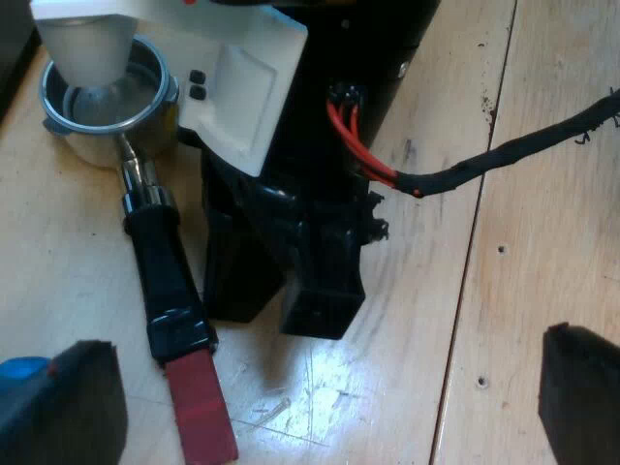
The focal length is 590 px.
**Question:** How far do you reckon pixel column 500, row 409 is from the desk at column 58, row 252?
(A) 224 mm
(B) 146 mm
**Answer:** A

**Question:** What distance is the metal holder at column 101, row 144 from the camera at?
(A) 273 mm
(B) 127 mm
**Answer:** A

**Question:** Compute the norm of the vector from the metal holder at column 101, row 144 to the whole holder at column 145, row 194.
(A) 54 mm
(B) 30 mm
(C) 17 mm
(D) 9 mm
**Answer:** B

